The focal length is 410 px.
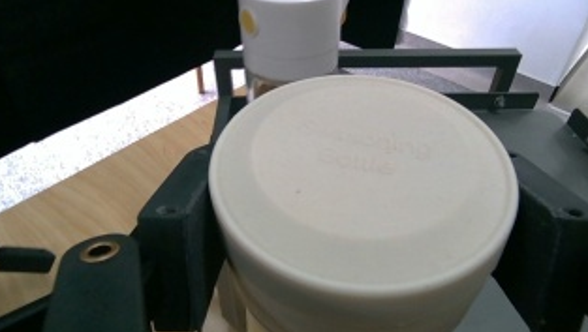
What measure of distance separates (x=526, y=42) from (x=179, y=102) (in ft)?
4.762

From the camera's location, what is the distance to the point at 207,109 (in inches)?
20.69

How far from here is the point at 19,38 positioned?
2.978 feet

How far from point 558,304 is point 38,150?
5.211 feet

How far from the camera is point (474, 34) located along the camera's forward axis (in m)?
1.783

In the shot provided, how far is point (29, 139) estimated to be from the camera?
103.6cm

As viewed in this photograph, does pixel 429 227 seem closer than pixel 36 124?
Yes

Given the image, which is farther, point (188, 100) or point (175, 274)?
point (188, 100)

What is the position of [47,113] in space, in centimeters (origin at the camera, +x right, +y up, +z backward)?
(-61.3, 13.3, -104.0)

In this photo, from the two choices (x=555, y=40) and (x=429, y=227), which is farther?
(x=555, y=40)

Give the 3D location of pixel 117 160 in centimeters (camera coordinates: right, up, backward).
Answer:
(-19.4, 0.7, -45.9)

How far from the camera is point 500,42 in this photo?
172.3 cm

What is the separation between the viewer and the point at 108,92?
3.663 ft

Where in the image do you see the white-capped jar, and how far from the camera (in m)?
(292, 21), 0.154 m

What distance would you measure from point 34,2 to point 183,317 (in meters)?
1.053

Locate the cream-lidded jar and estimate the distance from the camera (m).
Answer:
(365, 182), 0.069 m

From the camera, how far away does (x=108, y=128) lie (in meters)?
1.470

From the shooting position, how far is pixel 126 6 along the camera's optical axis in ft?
3.382

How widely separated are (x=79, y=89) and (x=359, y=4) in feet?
3.143
